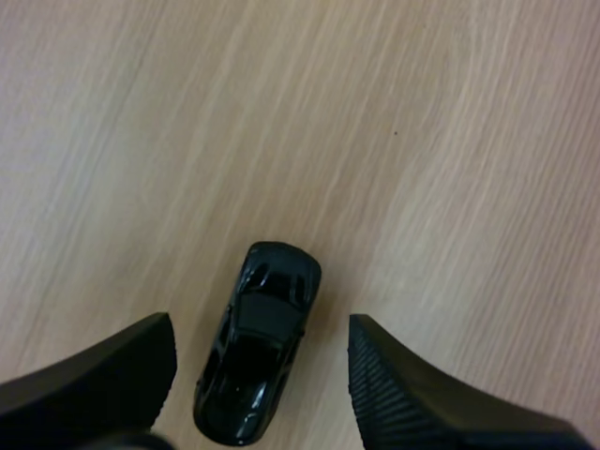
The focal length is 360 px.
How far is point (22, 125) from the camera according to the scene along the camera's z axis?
13.1 centimetres

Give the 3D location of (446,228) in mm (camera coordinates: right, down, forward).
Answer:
(57, 0, 144)

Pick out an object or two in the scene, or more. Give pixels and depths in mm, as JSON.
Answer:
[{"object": "black car", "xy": [258, 360], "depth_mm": 115}]

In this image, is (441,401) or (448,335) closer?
(441,401)

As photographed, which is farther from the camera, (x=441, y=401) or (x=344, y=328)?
(x=344, y=328)

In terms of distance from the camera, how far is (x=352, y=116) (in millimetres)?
141

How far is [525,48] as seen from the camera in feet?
0.48

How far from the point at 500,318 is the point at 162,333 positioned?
128 mm

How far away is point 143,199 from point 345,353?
0.317 feet

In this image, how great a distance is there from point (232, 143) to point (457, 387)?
0.353ft

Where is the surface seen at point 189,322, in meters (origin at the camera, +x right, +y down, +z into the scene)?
(-0.042, 0.036, 0.136)

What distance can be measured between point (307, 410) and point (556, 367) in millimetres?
104

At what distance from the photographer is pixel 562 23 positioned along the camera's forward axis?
0.482ft

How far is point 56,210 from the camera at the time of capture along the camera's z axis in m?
0.13

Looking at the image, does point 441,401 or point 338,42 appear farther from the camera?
point 338,42

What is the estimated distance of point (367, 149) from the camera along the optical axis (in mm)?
141

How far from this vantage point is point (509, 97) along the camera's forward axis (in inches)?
5.73

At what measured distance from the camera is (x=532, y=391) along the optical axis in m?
0.15
